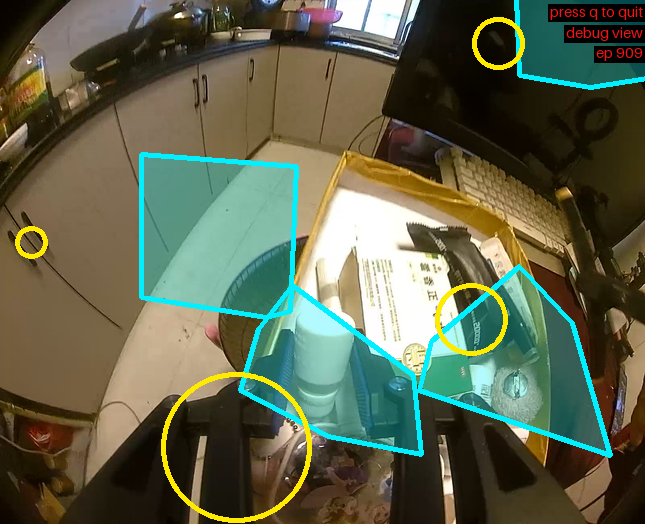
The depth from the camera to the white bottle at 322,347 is 9.8 cm.
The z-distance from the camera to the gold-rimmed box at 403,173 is 23.7 cm.
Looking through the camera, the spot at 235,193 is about 123.7 cm away.
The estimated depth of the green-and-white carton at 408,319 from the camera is 13.7 cm.
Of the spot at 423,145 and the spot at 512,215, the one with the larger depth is the spot at 423,145.
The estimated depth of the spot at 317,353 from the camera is 9.9 cm.
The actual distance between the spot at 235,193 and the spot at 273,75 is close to 77.9 cm.
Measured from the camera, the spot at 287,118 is 141.1 cm away.
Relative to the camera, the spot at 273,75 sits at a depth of 110.9 cm.
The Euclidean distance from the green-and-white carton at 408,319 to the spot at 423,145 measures 33.9 cm.
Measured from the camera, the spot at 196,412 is 6.4 cm away.
